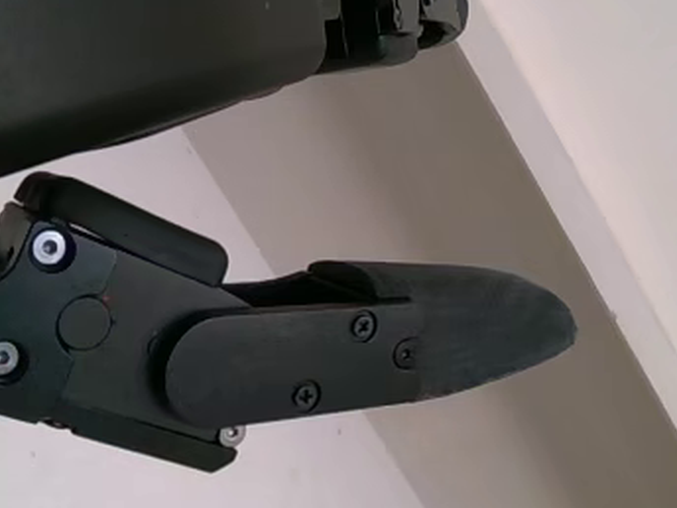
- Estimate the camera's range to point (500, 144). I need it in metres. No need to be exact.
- The camera is 0.65 m from point (500, 144).
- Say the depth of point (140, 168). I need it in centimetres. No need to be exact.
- Around 54 cm.
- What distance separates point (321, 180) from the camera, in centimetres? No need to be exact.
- That's 65 cm.
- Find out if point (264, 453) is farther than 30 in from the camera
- Nope.
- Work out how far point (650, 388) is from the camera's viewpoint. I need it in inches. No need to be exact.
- That's 28 in.
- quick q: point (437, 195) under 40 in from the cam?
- Yep.
